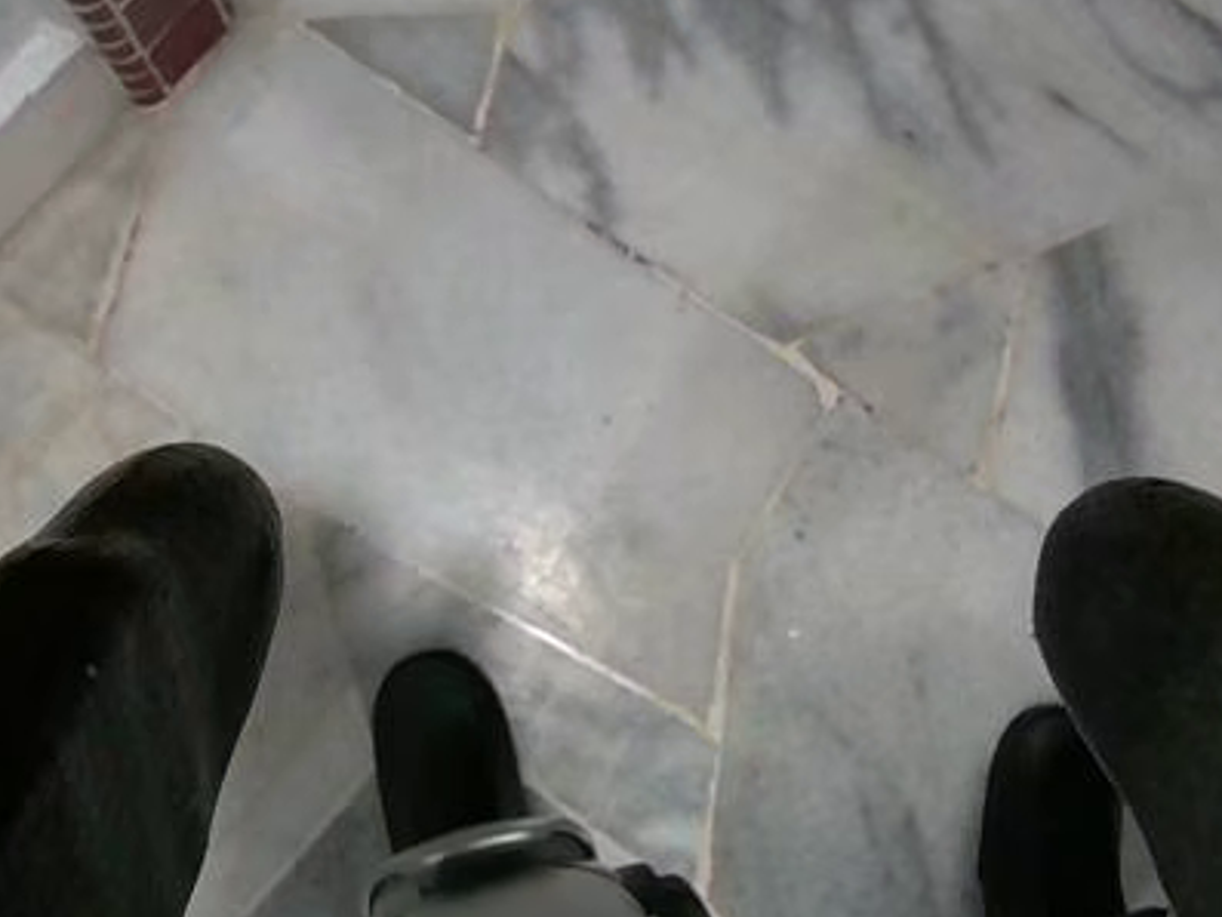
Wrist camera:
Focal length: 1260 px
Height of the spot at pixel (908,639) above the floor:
0cm
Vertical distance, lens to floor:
66cm
